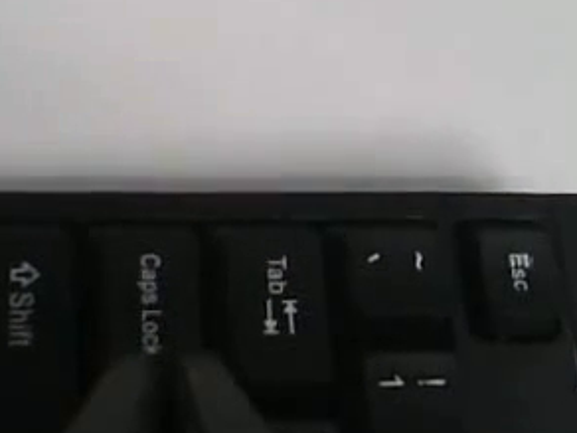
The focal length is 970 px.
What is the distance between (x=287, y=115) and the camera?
18.0cm

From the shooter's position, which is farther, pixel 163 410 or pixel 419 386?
pixel 419 386

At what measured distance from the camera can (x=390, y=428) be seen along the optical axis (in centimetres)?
14.3

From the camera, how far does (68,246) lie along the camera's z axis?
0.465 feet

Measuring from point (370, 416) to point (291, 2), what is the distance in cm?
8.3

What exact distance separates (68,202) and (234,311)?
3.1 centimetres

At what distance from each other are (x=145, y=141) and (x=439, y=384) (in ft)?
0.212

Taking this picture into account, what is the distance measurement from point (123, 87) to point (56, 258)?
44 millimetres

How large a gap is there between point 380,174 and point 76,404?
74 mm

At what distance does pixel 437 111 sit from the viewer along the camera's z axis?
0.188m

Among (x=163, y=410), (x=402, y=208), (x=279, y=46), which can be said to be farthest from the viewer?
(x=279, y=46)

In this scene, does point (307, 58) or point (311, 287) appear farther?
point (307, 58)

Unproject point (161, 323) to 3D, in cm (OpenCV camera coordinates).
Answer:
(-1.8, 1.6, 14.0)

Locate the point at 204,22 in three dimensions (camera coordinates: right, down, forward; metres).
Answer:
(-0.016, -0.036, 0.182)

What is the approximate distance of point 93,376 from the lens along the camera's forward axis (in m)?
0.136

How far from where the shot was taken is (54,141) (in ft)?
0.545

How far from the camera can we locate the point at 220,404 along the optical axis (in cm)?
10.0

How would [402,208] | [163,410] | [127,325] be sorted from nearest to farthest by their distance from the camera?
1. [163,410]
2. [127,325]
3. [402,208]

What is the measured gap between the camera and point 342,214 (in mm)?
156

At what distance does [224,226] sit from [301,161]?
3.3cm

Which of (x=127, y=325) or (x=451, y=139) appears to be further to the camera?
(x=451, y=139)

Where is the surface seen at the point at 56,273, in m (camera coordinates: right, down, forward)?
(-0.034, 0.008, 0.140)

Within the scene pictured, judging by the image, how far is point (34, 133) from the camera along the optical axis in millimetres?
166
